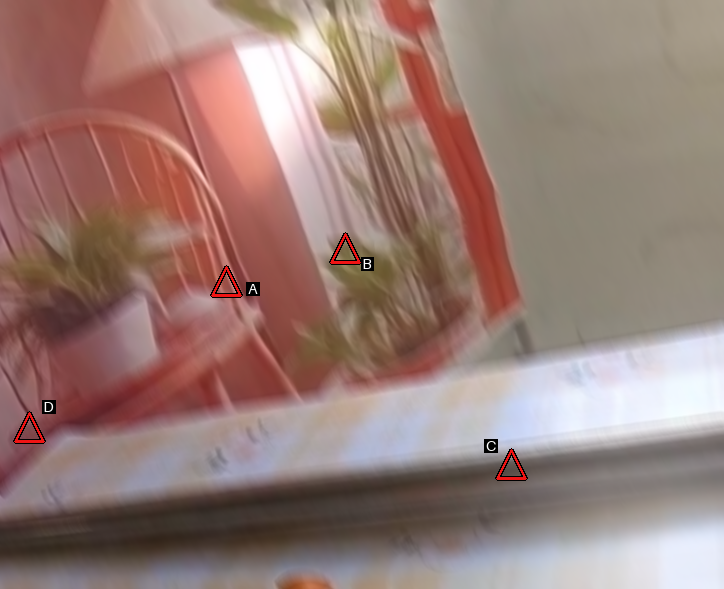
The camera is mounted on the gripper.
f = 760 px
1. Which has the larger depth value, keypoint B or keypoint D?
Keypoint B
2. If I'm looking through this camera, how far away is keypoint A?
101.2 centimeters
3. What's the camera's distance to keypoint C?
36.7 centimeters
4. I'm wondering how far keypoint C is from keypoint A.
70.2 centimeters
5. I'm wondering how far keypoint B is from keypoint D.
51.8 centimeters
